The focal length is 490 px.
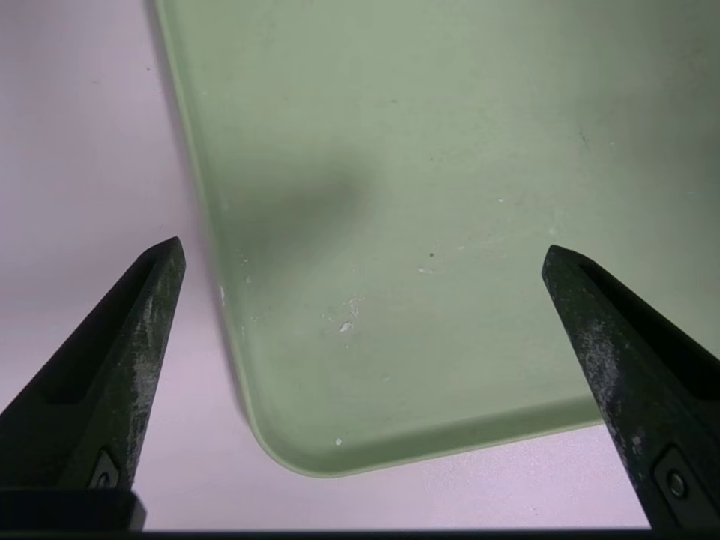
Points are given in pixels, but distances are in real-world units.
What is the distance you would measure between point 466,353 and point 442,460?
2.11 inches

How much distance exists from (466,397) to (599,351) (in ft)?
0.419

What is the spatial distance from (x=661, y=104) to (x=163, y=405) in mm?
249

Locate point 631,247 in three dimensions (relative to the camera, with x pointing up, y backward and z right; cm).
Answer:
(1.0, -22.1, 11.9)

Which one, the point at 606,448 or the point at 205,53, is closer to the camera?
the point at 205,53

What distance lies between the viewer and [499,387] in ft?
0.734

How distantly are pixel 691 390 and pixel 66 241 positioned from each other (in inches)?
8.17

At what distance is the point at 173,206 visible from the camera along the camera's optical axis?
0.193 m

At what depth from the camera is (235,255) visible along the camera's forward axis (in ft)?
0.649

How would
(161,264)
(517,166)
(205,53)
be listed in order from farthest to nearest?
1. (517,166)
2. (205,53)
3. (161,264)

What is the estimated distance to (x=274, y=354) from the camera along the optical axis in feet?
0.679

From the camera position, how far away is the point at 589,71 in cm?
20.5

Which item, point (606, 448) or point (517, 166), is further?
point (606, 448)

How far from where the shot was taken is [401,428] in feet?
0.724

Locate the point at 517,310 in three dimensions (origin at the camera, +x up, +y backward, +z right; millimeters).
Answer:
(-18, -219, 69)

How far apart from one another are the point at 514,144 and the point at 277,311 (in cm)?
12.1

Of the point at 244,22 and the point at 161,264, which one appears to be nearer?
the point at 161,264

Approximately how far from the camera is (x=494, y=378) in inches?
8.76

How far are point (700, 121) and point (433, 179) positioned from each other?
0.117 metres

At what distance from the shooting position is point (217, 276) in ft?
0.658

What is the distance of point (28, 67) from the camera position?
0.177 meters

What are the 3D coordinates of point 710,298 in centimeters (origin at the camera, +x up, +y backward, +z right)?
(-1.3, -23.0, 15.9)

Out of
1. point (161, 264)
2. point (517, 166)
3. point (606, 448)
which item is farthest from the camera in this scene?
point (606, 448)
